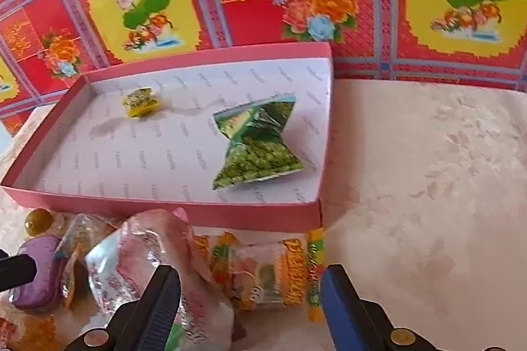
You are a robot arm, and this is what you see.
<question>How far away from the viewer does the green packet at (258,155) sit? Tell me briefly.</question>
<answer>Somewhere near 20.7 cm.</answer>
<question>How far away from the viewer does the gummy packet at (268,273) sit? Tell me briefly.</question>
<answer>Somewhere near 16.1 cm.</answer>
<question>How wide should I open the fingers to get around the gummy packet at (268,273)? Tell me briefly.</question>
<answer>Looks like 3.8 cm.</answer>
